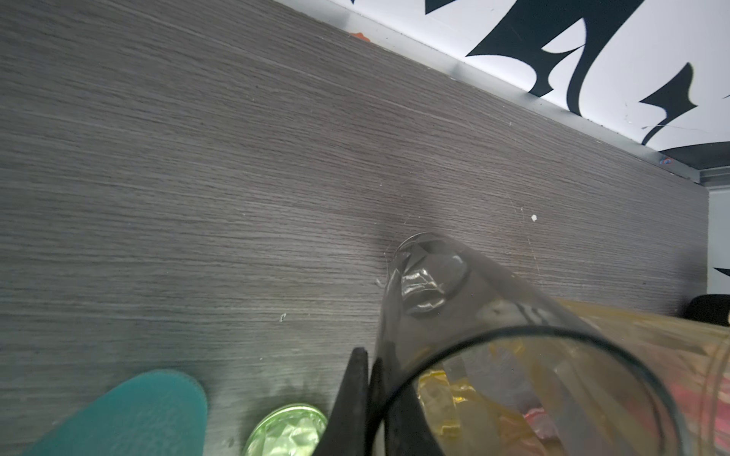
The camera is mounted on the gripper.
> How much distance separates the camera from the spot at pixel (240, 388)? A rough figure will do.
About 7 in from the camera.
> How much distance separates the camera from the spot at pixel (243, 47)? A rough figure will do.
About 7 in from the camera.
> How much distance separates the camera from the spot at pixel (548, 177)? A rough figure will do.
About 11 in from the camera.
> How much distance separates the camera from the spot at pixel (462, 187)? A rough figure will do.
About 10 in from the camera.
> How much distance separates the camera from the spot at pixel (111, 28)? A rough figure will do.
About 6 in from the camera.
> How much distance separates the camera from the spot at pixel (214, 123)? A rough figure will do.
About 7 in from the camera.
